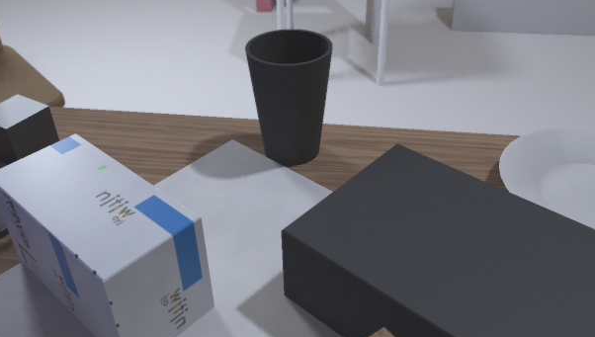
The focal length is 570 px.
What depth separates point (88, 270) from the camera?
0.28m

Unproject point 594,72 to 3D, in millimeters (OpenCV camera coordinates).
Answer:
(1179, -381, 2265)

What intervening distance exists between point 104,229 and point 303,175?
194 mm

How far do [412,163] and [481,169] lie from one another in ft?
0.38

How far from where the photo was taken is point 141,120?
21.11 inches

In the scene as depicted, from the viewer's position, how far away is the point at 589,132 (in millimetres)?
473

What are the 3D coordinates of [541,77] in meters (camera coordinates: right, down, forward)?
(0.958, -0.358, 2.241)

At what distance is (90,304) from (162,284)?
1.64 inches

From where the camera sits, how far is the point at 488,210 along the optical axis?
33.5 centimetres

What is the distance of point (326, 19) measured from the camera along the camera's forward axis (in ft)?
9.10

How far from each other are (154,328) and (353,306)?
11.0 centimetres

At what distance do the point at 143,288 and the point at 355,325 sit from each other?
116 millimetres

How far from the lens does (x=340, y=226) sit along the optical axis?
32.7 cm

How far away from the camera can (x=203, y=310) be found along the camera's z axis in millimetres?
346

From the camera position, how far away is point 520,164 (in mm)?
447

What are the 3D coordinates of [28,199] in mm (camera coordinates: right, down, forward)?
(-154, 18, 325)

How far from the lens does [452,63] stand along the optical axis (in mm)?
2354
